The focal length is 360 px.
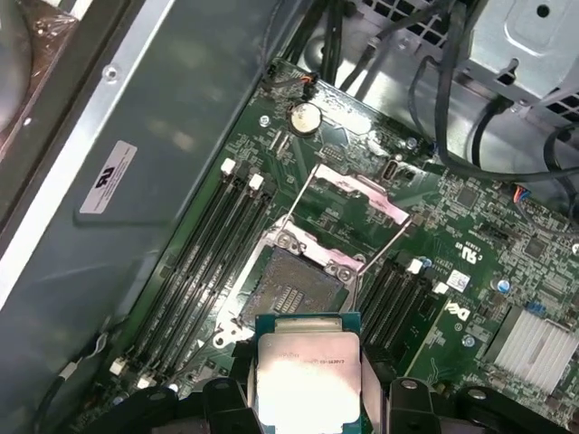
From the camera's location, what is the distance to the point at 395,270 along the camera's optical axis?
240mm

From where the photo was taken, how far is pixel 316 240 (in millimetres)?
233

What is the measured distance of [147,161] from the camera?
15.9cm

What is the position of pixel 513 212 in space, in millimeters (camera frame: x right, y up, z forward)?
(156, 6, 246)

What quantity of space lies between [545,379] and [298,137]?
23.2cm

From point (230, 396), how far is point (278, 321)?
0.048 meters

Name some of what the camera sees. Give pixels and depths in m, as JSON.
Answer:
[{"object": "case wall", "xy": [107, 176], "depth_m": 0.134}, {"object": "dark square socket", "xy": [303, 282], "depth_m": 0.242}, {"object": "green motherboard", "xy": [469, 207], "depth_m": 0.246}]

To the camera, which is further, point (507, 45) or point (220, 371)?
point (220, 371)

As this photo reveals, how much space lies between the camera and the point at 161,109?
14.6 cm

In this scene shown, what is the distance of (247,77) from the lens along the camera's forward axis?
0.225 metres

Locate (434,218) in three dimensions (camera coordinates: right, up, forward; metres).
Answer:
(0.100, 0.002, 0.246)

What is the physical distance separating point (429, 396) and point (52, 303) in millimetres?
148

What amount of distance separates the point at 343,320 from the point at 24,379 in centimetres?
14.9

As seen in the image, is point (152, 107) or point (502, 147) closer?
point (152, 107)

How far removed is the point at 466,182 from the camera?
0.810 feet

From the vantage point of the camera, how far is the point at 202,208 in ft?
0.809

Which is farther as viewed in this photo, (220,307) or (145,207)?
(220,307)

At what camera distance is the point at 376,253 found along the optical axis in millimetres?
246
